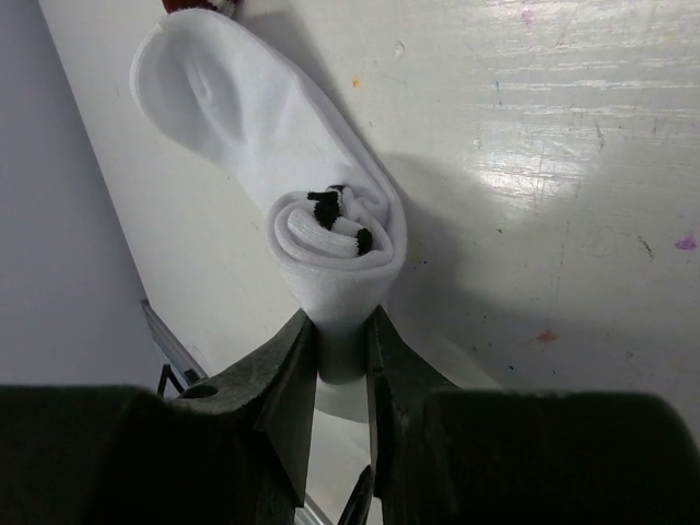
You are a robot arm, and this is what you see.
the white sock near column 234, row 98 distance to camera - 16.5 centimeters
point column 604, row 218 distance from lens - 9.0 centimeters
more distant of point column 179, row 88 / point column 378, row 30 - point column 179, row 88
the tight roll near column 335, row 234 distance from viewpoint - 12.0 centimeters
